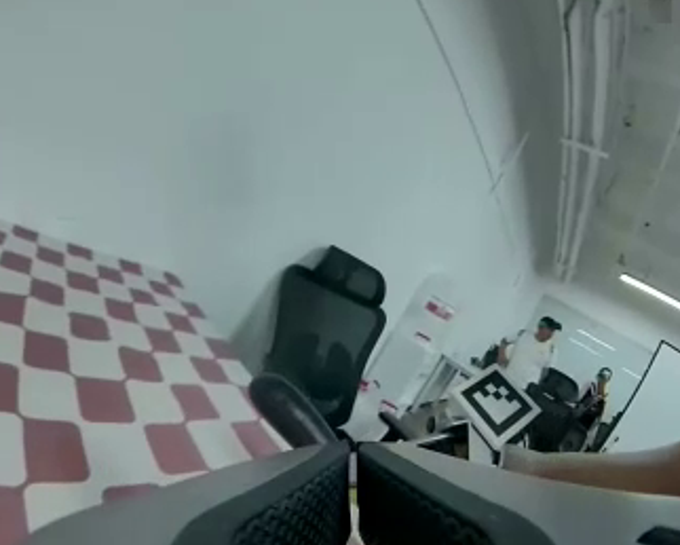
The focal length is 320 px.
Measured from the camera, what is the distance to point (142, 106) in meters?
0.635

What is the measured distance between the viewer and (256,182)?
36.67 inches

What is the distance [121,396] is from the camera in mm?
358

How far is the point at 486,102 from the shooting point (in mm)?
1477

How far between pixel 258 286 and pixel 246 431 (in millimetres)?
695

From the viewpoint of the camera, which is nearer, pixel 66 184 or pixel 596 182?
pixel 66 184

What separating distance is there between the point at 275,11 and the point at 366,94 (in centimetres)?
41.8

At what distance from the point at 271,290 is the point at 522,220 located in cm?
233.0

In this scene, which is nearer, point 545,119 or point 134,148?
point 134,148

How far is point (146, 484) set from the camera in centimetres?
26.5

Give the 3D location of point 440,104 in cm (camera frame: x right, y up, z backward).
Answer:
(43.6, 74.2, -127.6)

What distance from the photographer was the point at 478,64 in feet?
4.295

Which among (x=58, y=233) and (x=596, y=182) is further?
(x=596, y=182)

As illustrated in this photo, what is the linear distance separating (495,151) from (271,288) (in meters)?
1.535

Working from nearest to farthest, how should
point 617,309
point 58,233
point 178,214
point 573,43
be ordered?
point 58,233
point 178,214
point 573,43
point 617,309

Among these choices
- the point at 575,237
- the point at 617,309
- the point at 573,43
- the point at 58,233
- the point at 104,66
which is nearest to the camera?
the point at 104,66

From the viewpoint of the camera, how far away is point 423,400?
2461mm

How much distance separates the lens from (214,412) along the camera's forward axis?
0.445 metres

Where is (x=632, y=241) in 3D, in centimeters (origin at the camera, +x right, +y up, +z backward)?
(328.9, 36.6, -282.0)

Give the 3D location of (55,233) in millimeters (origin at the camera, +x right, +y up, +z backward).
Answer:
(-674, 96, -615)

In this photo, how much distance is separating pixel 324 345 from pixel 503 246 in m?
1.927

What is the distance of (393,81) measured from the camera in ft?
3.507

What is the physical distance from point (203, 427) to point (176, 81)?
2.454ft
